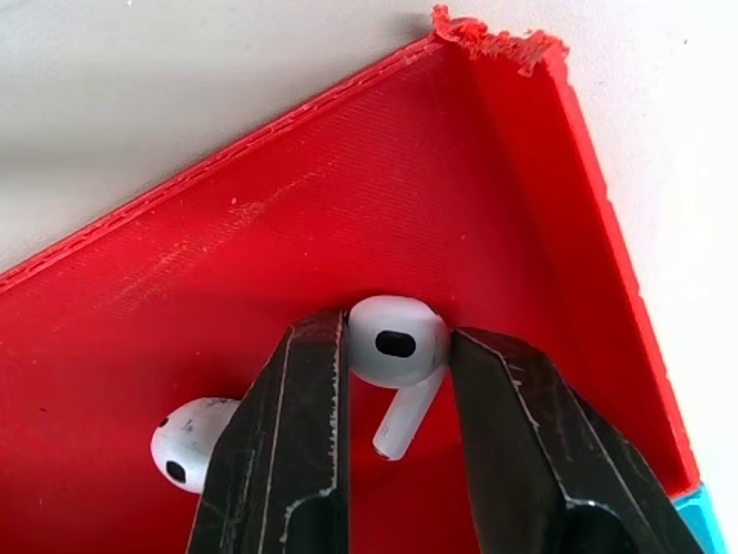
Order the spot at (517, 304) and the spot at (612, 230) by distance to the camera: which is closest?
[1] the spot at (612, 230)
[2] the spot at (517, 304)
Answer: 1
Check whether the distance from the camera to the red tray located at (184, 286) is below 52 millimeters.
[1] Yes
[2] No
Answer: 2
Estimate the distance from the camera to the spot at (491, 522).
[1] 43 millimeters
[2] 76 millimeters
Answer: 2
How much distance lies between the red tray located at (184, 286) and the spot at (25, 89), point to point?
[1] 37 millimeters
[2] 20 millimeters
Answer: 1
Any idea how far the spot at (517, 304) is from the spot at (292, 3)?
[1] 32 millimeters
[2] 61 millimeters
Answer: 2
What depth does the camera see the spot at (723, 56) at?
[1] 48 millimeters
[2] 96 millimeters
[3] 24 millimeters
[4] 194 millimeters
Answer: 2
